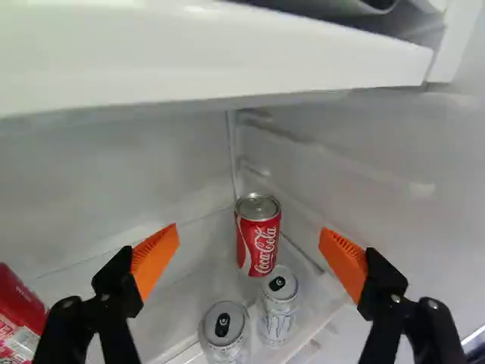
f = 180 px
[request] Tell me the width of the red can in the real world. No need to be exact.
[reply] 0.05 m
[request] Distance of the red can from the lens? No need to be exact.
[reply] 0.21 m
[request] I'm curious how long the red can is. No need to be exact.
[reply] 0.11 m
